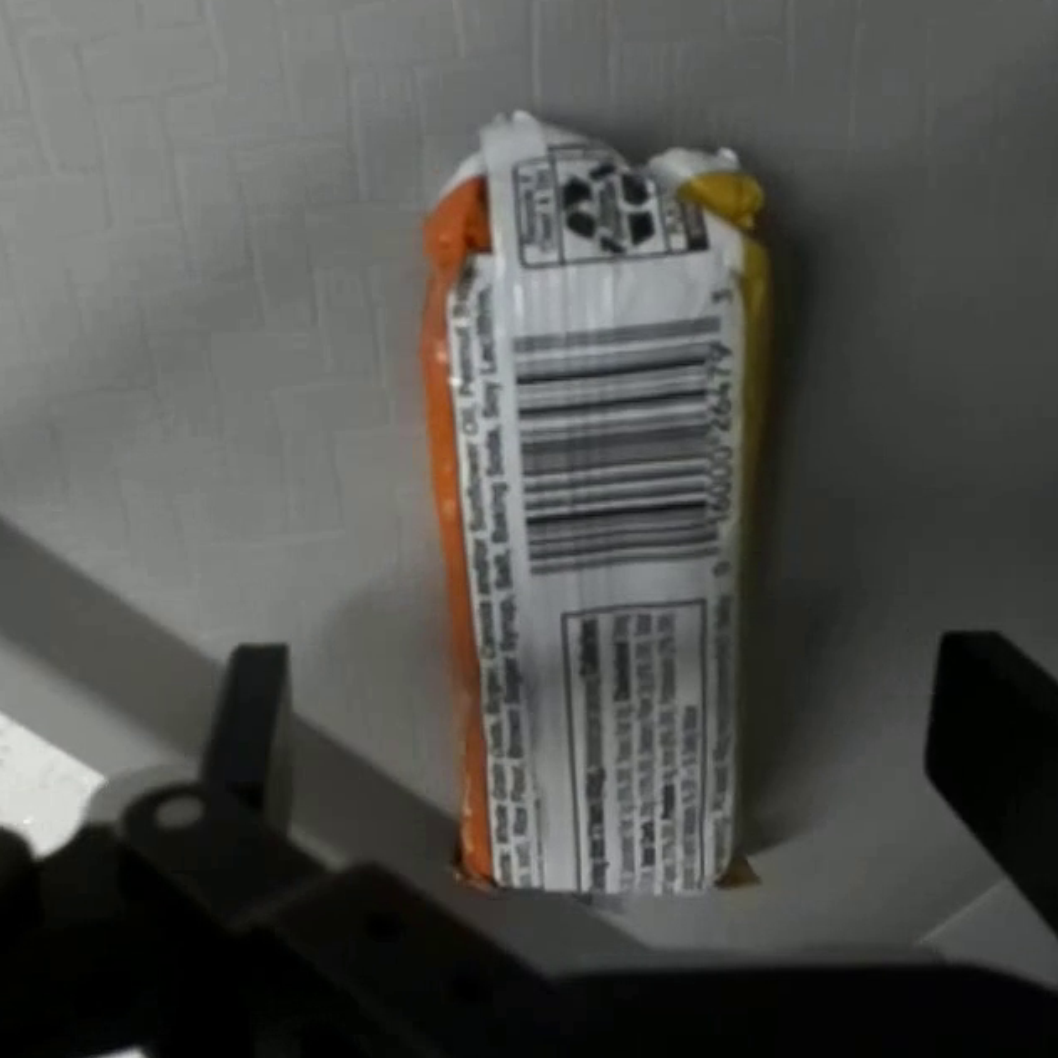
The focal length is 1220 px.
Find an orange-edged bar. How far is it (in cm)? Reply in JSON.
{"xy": [614, 513], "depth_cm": 15.7}
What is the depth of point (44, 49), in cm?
15.7
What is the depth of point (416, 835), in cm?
20.8
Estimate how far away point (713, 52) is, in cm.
15.4
